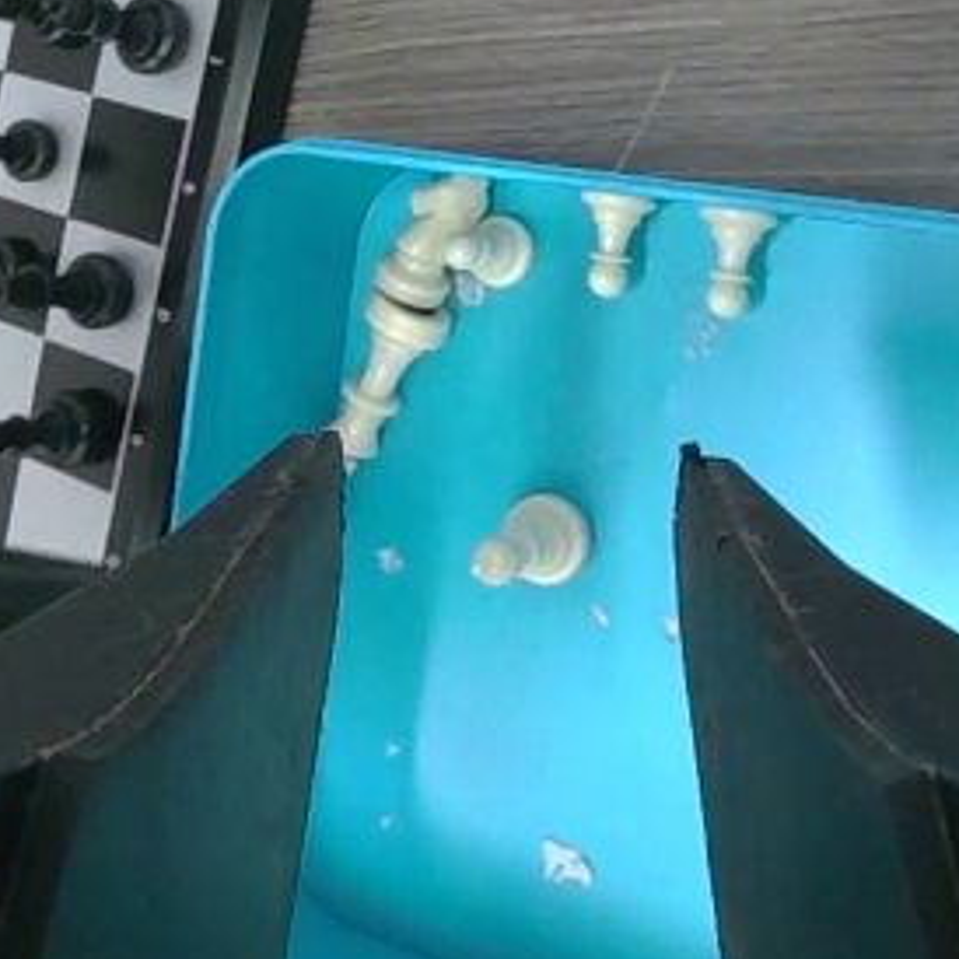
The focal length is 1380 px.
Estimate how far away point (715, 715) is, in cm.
11.6
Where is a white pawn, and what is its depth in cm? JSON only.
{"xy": [533, 544], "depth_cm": 29.7}
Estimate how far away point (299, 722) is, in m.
0.119
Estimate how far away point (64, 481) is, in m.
0.348
